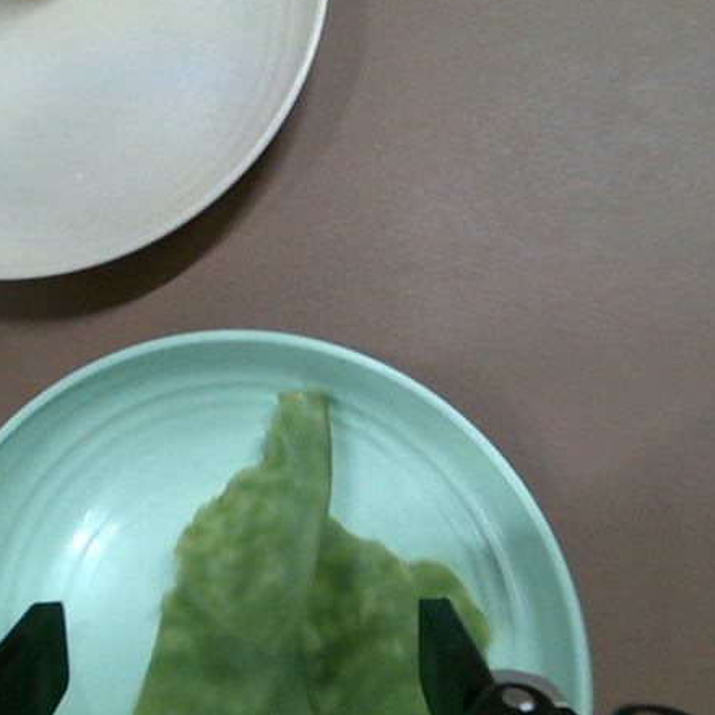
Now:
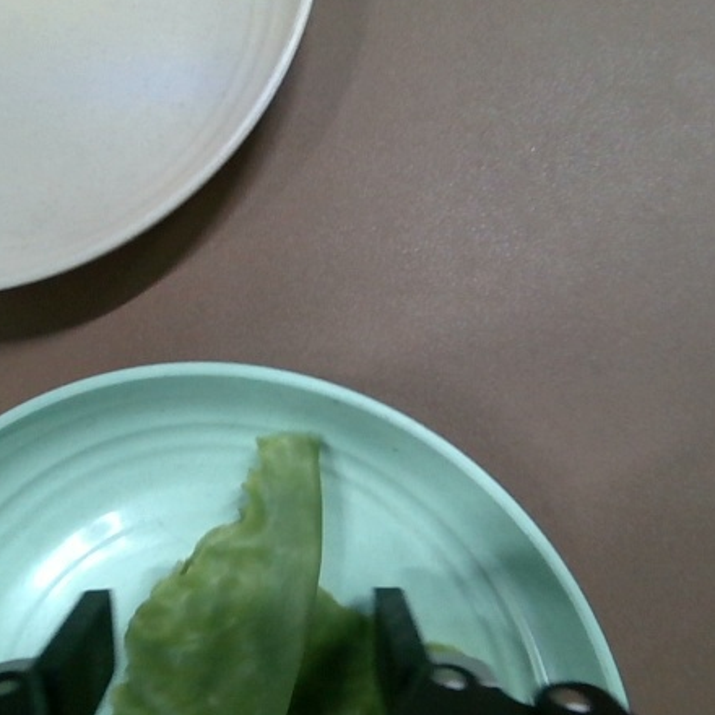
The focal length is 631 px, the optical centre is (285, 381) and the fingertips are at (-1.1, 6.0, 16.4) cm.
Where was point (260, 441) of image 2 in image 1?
[280, 395]
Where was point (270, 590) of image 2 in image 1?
[290, 515]
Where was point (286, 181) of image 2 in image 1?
[299, 180]
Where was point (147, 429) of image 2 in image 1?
[186, 387]
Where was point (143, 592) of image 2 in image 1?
[184, 521]
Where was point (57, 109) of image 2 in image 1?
[105, 120]
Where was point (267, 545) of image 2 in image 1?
[287, 479]
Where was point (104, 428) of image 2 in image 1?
[150, 387]
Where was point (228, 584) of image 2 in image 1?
[255, 510]
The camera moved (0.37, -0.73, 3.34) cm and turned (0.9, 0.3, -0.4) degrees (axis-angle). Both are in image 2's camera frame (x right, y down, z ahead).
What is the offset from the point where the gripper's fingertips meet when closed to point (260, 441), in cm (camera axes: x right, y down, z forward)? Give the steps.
Match in image 1: (280, 395)
Lens distortion: small
With the camera's turn undone = (280, 395) rotated by (-0.9, -0.3, 0.4) degrees = (277, 405)
Parallax in y = 405 - 441 = -36 px
Pixels from centre = 405 - 381 = 24 px
Depth = (focal length * move down - pixels from centre * move ahead) / parallax = (631 * (-0.73) - 24 * 3.34) / (-36) = (-460.63 - 80.16) / (-36) = -540.79 / (-36) = 15.0 cm
Right of the camera = (x - centre x) * depth / focal length = (260 - 285) * 15.0 / 631 = -0.6 cm
Down from the camera = (y - centre y) * depth / focal length = (441 - 381) * 15.0 / 631 = 1.4 cm
Offset = (right, down, depth) - fingertips = (-0.6, 1.4, 15.0) - (-1.1, 6.0, 16.4) = (0.5, -4.6, -1.4) cm
Between the fingers? no
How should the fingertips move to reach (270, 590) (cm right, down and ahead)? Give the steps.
Match in image 1: (290, 515)
Lens distortion: small
With the camera's turn undone = (290, 515) rotated by (-0.9, -0.3, 0.4) degrees = (286, 525)
Parallax in y = 525 - 590 = -65 px
Pixels from centre = 525 - 381 = 144 px
Depth = (focal length * move down - pixels from centre * move ahead) / parallax = (631 * (-0.73) - 144 * 3.34) / (-65) = (-460.63 - 480.96) / (-65) = -941.59 / (-65) = 14.5 cm
Right of the camera = (x - centre x) * depth / focal length = (270 - 285) * 14.5 / 631 = -0.3 cm
Down from the camera = (y - centre y) * depth / focal length = (590 - 381) * 14.5 / 631 = 4.8 cm
Offset = (right, down, depth) - fingertips = (-0.3, 4.8, 14.5) - (-1.1, 6.0, 16.4) = (0.8, -1.2, -1.9) cm
Between the fingers? maybe
